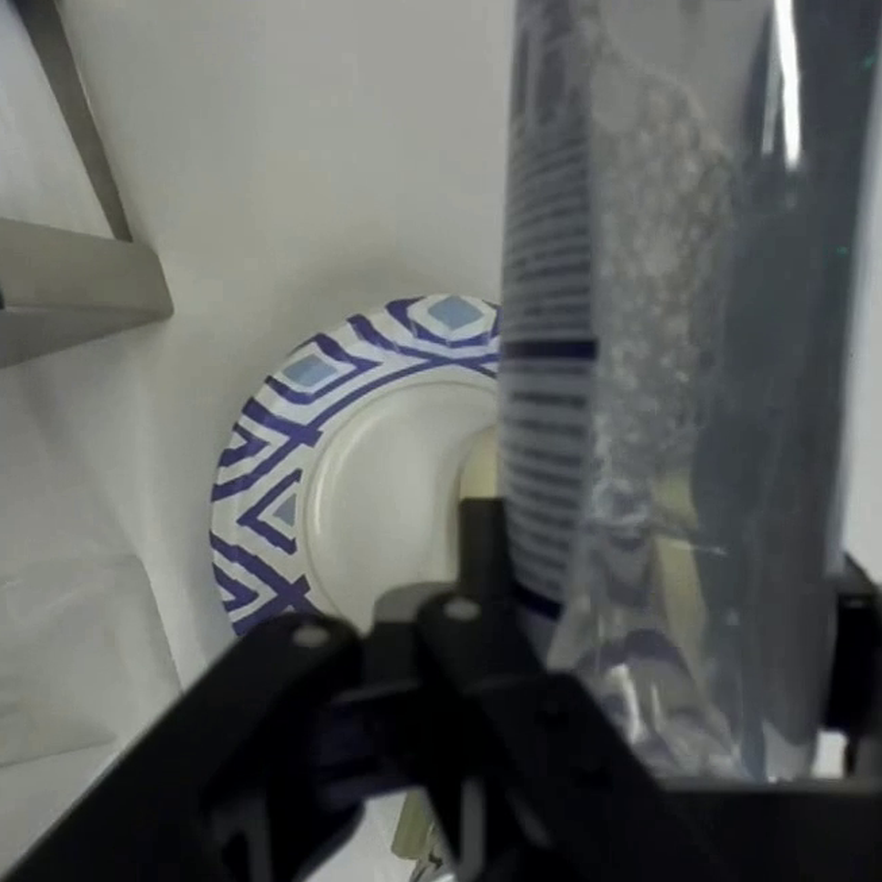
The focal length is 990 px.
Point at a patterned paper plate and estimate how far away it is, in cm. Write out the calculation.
Position in the image: (364, 418)
Edge pixels: (220, 459), (458, 467)
Apparent span = √((458 - 220)² + (467 - 459)²) = 238 px
Real span ≈ 8.2 cm
Distance = focal length × real span / apparent span = 990 × 8.2 / 238 = 34.1 cm
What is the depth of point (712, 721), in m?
0.145
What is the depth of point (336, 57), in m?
0.333
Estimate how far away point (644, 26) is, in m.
0.132
